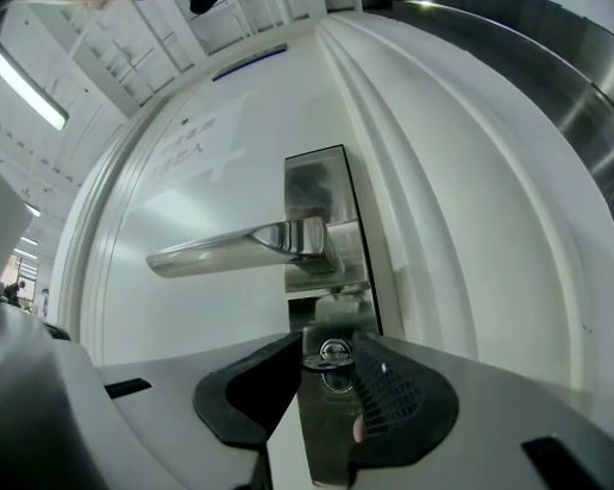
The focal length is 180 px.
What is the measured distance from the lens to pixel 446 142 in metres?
0.101

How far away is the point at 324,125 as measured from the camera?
208mm

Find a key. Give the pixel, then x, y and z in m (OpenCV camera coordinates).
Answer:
[327, 358], at (0.014, 0.080, 0.113)

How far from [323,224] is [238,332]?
126mm

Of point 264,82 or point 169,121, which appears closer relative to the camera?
point 264,82

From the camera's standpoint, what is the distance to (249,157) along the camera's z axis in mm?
227

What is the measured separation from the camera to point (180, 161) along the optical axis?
0.296 m

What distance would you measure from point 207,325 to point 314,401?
122 millimetres

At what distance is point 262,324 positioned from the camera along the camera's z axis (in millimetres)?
144

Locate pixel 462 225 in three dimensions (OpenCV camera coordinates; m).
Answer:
(0.092, -0.012, 0.085)

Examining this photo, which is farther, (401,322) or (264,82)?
(264,82)

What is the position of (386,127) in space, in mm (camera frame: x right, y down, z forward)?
(69, -105, 134)

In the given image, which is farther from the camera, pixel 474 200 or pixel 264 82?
pixel 264 82

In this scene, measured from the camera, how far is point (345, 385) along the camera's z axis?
10.0cm

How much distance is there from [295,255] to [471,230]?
10.3 cm

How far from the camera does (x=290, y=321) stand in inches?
5.12

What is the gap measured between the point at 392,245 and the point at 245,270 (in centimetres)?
13.0

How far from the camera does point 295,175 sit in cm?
18.1
